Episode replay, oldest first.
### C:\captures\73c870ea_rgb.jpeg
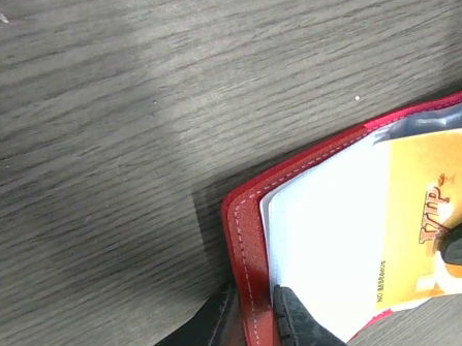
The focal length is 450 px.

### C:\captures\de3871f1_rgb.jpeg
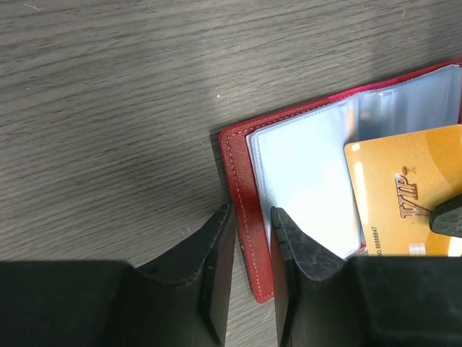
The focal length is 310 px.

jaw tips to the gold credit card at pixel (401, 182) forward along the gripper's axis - 0.02m.
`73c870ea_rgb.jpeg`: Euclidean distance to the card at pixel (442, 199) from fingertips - 0.08m.
